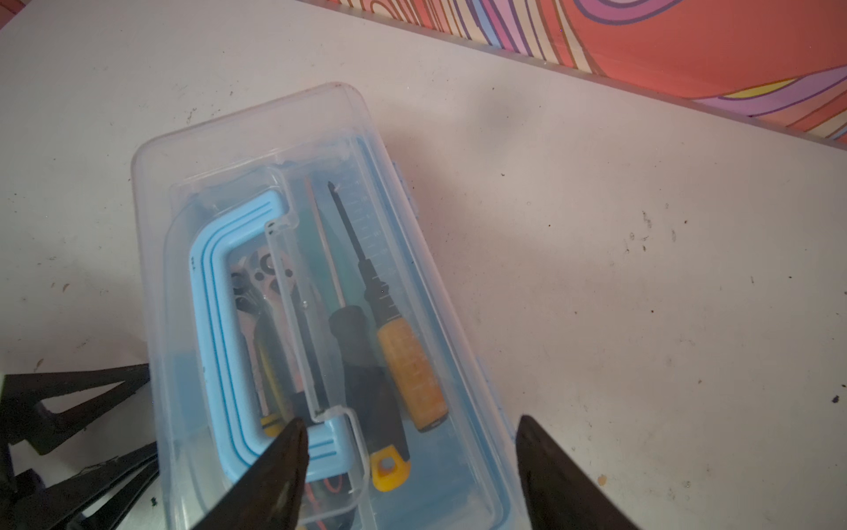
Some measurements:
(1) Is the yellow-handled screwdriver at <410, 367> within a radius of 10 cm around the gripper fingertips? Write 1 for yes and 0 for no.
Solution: 1
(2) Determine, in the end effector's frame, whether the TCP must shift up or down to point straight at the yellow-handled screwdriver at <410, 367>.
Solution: down
